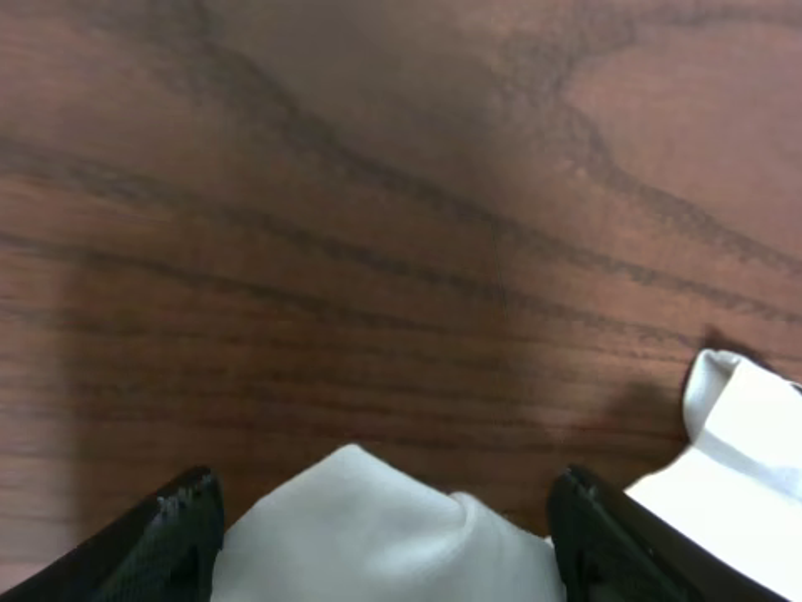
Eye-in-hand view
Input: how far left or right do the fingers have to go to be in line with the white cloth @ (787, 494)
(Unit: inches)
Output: Roughly 4 in to the right for the white cloth @ (787, 494).
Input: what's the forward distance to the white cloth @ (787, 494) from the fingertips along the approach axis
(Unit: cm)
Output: Roughly 3 cm ahead of the tips.
